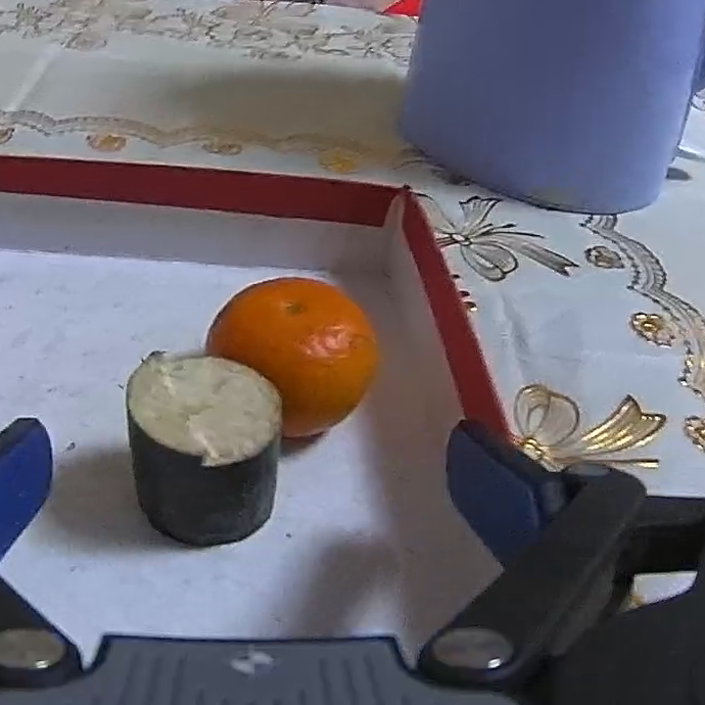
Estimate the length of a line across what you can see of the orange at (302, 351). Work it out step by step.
Physical size ≈ 4.2 cm
Edge pixels: (245, 288), (355, 409)
Apparent size = √((355 - 245)² + (409 - 288)²) = 164 px
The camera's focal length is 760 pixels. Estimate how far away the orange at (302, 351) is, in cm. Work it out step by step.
Distance from the camera = focal length × physical size / apparent size = 760 × 4.2 / 164 = 19.5 cm
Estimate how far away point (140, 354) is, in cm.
22.0
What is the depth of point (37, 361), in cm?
21.3
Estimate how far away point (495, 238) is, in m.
0.301
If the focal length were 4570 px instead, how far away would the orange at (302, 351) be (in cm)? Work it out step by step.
Distance from the camera = focal length × physical size / apparent size = 4570 × 4.2 / 164 = 117.0 cm
